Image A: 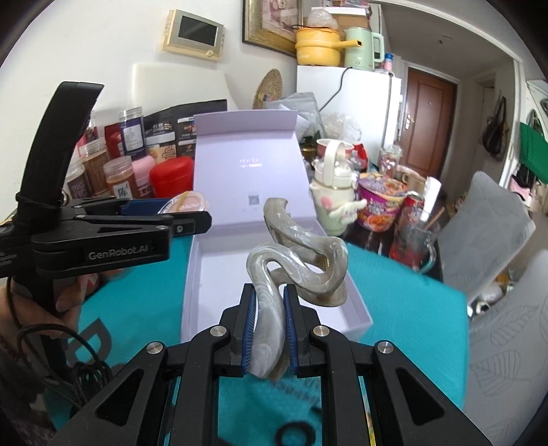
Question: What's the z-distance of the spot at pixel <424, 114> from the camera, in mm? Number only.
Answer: 2337

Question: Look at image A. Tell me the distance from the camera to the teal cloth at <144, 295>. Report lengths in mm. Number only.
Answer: 299

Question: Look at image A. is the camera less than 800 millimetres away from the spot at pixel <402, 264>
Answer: Yep.

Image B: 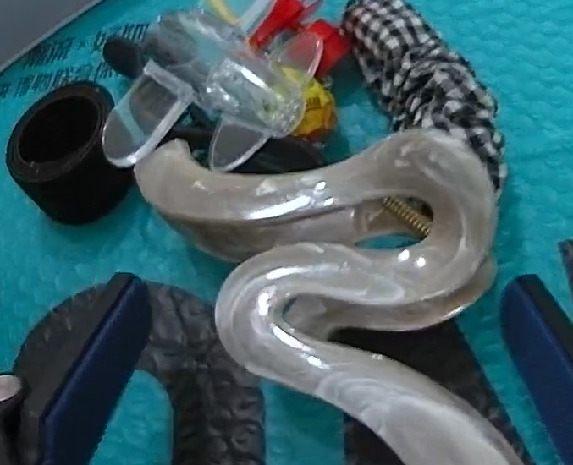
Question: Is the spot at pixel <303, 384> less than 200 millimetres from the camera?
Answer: Yep.

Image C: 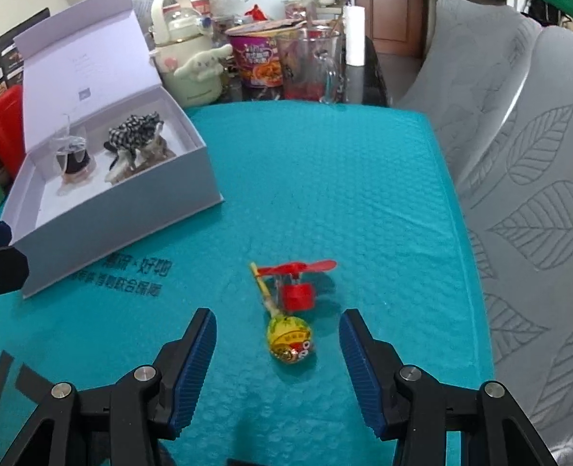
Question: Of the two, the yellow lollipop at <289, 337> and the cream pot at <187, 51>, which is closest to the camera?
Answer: yellow lollipop

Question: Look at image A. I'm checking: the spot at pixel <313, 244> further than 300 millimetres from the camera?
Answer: Nope.

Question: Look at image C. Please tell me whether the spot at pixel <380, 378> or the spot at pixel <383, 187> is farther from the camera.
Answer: spot at pixel <383, 187>

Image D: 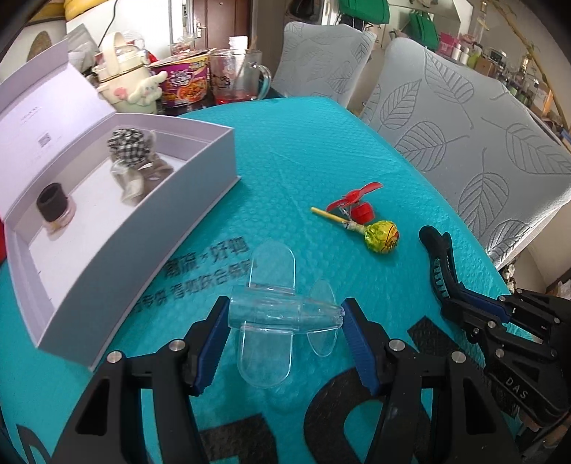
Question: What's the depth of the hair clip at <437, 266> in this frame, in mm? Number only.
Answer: 158

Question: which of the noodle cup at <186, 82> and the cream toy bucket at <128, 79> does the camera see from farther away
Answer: noodle cup

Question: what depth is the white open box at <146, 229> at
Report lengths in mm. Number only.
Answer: 126

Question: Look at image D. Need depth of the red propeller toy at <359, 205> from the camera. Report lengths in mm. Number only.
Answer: 182

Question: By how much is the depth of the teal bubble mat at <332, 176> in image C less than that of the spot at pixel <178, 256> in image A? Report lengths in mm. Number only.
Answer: 122

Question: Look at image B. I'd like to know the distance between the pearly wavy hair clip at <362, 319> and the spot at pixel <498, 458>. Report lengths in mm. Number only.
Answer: 44

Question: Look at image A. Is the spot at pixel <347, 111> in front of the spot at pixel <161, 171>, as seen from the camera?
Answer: Nope.

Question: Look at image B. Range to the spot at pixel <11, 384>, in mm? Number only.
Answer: 78

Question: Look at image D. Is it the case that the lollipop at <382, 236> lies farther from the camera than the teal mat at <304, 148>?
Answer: Nope.

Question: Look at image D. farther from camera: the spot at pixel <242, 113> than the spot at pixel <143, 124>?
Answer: Yep.

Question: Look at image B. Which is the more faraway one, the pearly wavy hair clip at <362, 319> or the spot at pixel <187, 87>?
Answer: spot at pixel <187, 87>

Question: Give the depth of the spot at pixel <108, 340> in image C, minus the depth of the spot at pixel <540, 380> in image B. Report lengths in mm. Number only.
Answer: 80

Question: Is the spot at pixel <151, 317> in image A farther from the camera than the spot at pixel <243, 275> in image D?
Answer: Yep.

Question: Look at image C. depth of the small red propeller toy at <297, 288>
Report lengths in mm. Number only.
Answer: 172

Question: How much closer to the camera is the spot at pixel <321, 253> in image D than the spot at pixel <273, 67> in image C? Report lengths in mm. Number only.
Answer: 262

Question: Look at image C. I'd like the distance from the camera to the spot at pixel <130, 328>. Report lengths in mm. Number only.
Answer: 177

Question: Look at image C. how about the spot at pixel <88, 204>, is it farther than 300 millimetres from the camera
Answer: Nope.

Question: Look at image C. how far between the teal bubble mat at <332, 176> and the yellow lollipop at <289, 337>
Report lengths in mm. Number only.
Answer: 156

